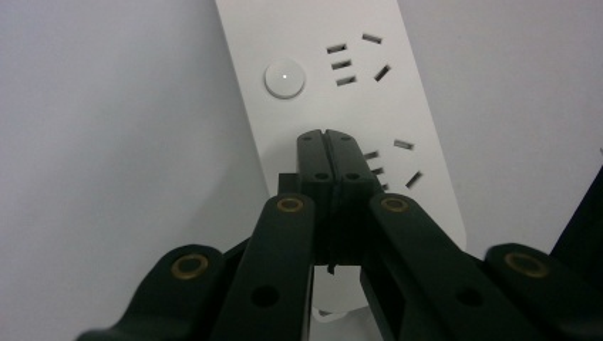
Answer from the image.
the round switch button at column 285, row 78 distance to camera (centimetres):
11
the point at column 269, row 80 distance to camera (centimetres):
11
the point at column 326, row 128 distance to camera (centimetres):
11
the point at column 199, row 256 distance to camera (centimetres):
6
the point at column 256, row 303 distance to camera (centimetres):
5
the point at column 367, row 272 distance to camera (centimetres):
8
